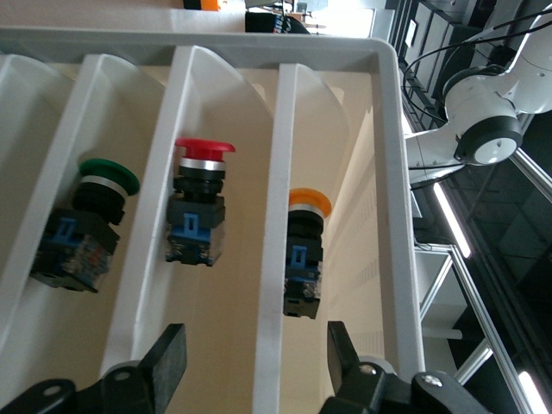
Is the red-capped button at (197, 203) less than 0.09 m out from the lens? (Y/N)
N.
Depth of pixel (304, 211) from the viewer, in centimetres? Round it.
Approximately 22 cm.
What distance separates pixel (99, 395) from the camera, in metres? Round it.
Approximately 0.11 m.
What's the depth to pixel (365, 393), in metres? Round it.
Approximately 0.10 m.
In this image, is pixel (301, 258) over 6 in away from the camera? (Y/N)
Y.
